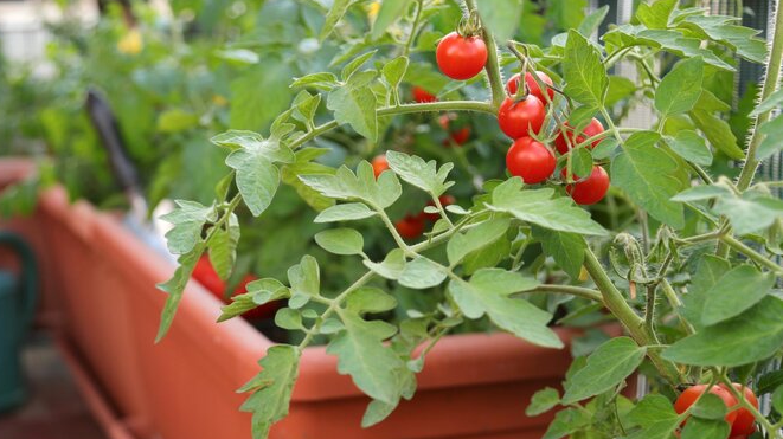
Measure the serrated leaf located at <270, 393> to the small red tomato behind leaves located at <579, 137>, straight line. Measure in mm.
Answer:
215 millimetres.
What depth does the camera see the serrated leaf located at <270, 393> at, in mm?
Answer:
822 millimetres.
In three-dimensional space, how far apart are the point at <649, 426> and the cluster of cherry tomatoes located at <538, 152>, in mm?
Answer:
146 millimetres.
In this picture, how far from the camera is the point at <474, 296>, in mm?
Answer:
779 millimetres.
